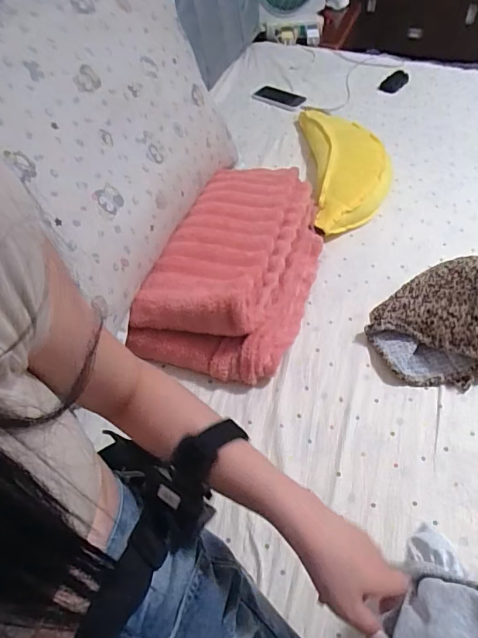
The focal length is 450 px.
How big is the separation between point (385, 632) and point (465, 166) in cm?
105.6

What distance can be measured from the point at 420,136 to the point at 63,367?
1.166 m

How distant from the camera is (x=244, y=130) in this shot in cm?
122.1

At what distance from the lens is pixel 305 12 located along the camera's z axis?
1770 millimetres

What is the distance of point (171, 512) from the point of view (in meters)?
0.399

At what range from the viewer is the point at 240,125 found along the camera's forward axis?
1234mm

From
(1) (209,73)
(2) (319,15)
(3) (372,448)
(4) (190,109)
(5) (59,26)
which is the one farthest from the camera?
(2) (319,15)

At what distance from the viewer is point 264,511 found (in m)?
0.358

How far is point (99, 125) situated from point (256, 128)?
0.653m

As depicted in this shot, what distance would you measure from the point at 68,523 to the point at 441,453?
53.3 cm

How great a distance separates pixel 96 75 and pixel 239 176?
0.313 metres

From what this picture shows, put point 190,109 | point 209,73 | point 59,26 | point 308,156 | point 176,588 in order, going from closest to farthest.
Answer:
point 176,588, point 59,26, point 190,109, point 308,156, point 209,73

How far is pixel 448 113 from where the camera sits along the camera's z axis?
1229 mm

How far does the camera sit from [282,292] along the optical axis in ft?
2.439

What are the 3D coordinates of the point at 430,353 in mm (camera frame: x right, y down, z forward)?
(301, 55, 676)

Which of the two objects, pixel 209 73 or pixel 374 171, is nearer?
pixel 374 171

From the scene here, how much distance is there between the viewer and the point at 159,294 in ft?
2.217

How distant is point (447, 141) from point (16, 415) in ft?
4.062

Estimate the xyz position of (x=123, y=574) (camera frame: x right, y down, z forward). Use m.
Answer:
(-0.092, 0.204, 0.347)

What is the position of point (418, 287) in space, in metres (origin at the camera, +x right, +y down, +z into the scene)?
(0.294, -0.050, 0.716)

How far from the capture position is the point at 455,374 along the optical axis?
0.655 meters

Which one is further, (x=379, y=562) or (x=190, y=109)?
(x=190, y=109)
